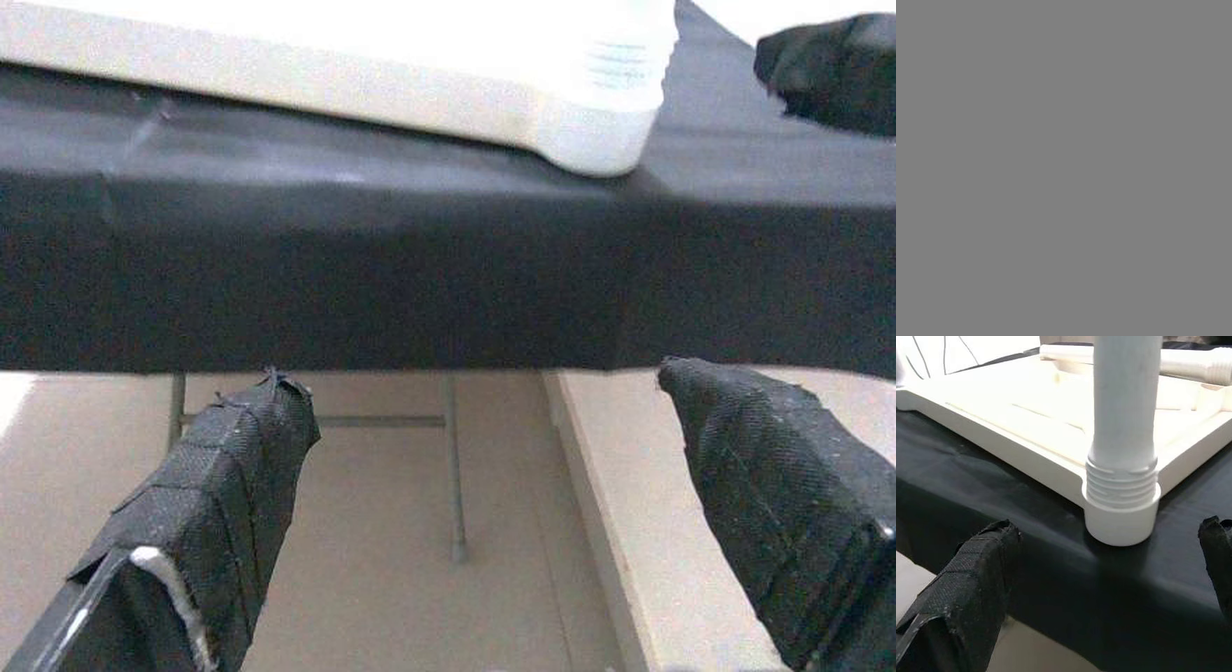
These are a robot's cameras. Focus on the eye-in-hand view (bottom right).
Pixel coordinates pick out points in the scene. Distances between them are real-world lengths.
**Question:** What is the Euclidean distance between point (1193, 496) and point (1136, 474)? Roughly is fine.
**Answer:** It's about 4 inches.

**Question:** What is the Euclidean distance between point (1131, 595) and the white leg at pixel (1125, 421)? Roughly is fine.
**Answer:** It's about 4 inches.

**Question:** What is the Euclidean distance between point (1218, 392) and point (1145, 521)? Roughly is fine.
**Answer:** It's about 10 inches.

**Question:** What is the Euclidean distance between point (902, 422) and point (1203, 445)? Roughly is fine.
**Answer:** It's about 15 inches.

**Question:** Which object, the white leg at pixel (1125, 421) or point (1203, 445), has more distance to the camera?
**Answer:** I think point (1203, 445).

